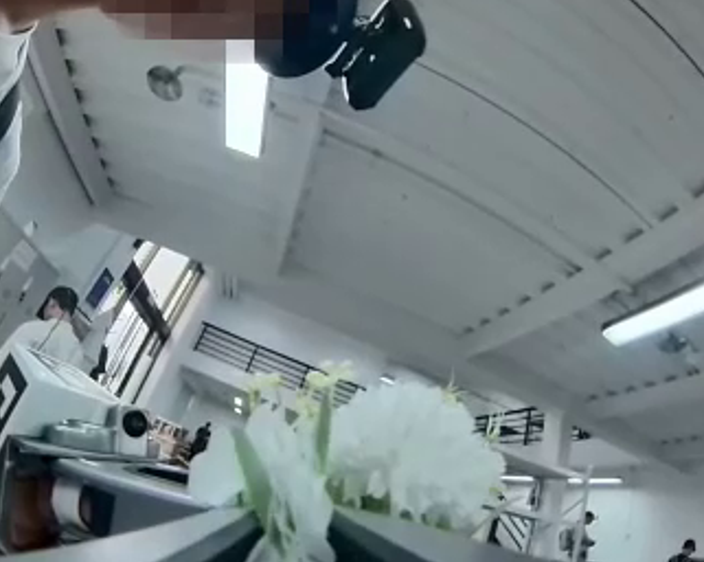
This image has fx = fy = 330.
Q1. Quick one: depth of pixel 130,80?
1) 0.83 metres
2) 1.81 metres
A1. 2)

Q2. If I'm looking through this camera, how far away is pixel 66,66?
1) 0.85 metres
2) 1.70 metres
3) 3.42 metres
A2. 2)

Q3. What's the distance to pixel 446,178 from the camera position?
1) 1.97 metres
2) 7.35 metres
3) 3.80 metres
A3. 1)

